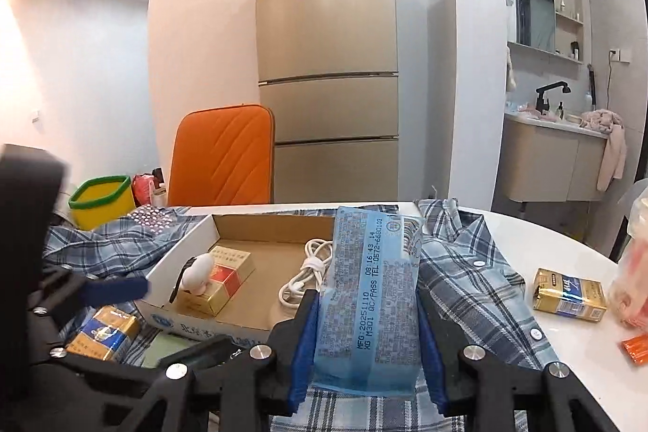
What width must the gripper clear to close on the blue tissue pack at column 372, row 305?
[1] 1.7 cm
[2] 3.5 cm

2

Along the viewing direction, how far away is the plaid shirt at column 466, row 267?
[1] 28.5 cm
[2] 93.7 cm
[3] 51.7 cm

1

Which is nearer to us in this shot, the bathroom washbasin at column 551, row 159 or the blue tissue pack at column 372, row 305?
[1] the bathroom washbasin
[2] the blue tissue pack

2

